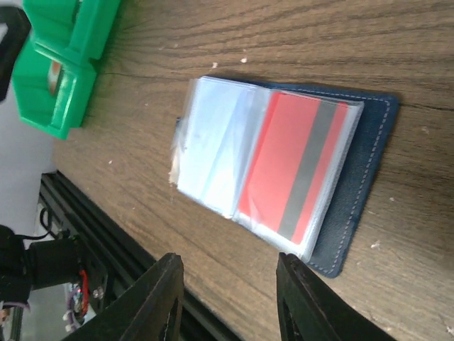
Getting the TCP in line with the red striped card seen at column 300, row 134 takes 4.2 cm to the right and 2.1 cm up.
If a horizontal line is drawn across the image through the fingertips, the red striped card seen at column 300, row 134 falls above it.
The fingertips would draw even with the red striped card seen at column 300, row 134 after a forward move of 8.9 cm.
